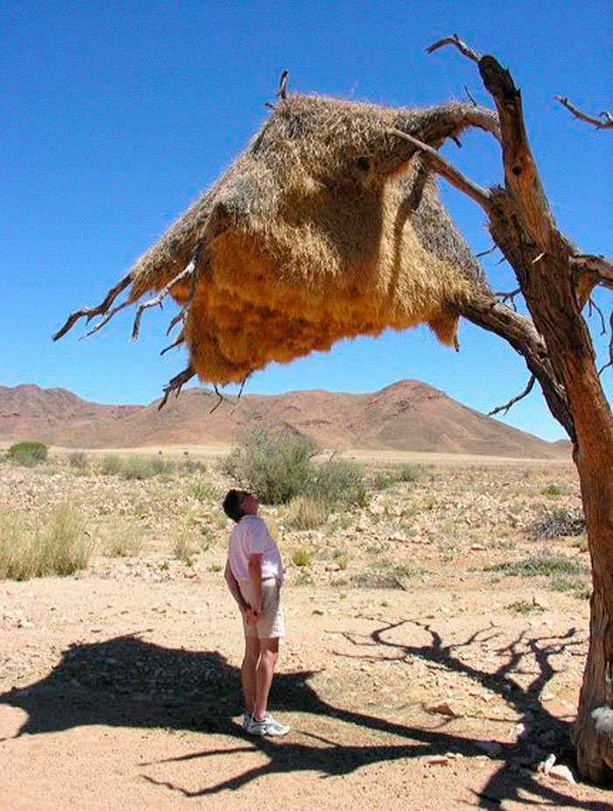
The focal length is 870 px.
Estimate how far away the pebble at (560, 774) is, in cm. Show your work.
Endpoints: (544, 767), (574, 777)
Physical size ~ 19.1 cm
Size in the image = sqrt((574 - 544)**2 + (777 - 767)**2) = 32 px
Depth = focal length * physical size / size in the image = 870 * 19.1 / 32 = 519.3 cm
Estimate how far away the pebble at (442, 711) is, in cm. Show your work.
Endpoints: (428, 707), (457, 715)
Physical size ~ 22.5 cm
Size in the image = sqrt((457 - 428)**2 + (715 - 707)**2) = 30 px
Depth = focal length * physical size / size in the image = 870 * 22.5 / 30 = 652.5 cm
